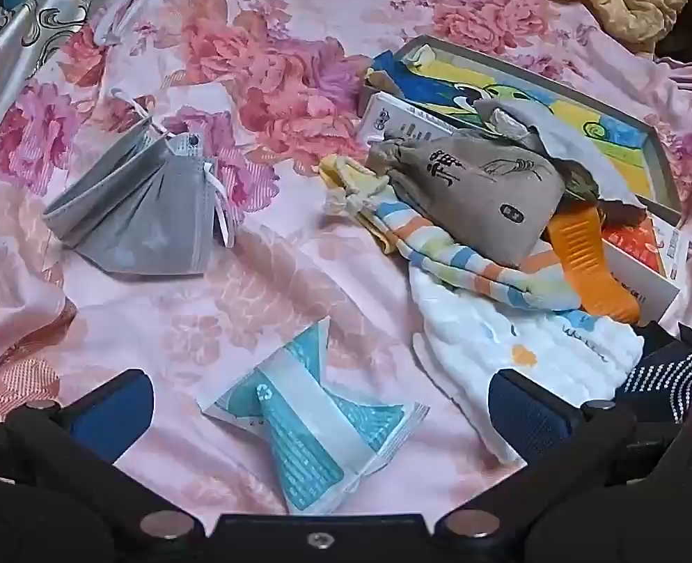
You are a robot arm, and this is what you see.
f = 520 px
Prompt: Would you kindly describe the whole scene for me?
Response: Various small items are lying on a pink fabric with a floral pattern. A grey face mask is on the left, a teal and white packet is near the front, and a pile of cloth items and boxes is on the right. Parts of a black gripper with blue pads are visible along the bottom.

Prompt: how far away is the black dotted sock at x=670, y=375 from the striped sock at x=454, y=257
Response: Roughly 166 mm in a straight line.

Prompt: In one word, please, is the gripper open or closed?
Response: Open.

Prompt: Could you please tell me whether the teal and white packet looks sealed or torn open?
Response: The teal and white packet looks sealed.

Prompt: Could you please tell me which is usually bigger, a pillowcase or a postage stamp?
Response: A pillowcase is usually much bigger than a postage stamp.

